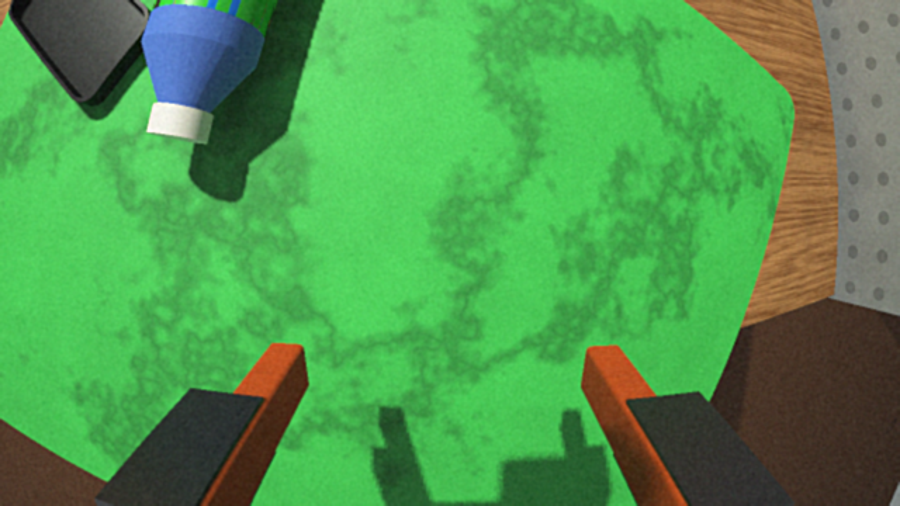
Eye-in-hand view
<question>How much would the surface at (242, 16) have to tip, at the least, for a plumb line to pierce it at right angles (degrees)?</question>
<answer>53 deg.</answer>
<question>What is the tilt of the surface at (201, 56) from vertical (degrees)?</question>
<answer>48 deg.</answer>
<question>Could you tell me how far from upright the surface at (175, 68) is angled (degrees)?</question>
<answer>58 deg.</answer>
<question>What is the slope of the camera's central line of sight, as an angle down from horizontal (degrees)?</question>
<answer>77 deg.</answer>
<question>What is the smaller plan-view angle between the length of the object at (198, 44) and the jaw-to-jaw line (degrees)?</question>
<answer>78 deg.</answer>
